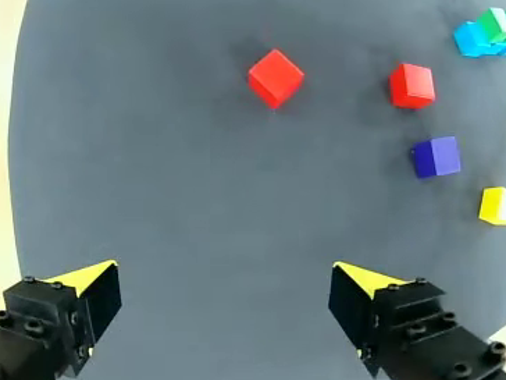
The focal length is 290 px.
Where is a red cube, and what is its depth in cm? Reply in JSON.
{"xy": [273, 77], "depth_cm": 20.9}
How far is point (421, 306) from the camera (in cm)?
6.2
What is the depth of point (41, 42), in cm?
26.5
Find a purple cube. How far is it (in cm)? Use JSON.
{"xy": [437, 156], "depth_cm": 18.9}
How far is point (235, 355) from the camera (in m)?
0.207
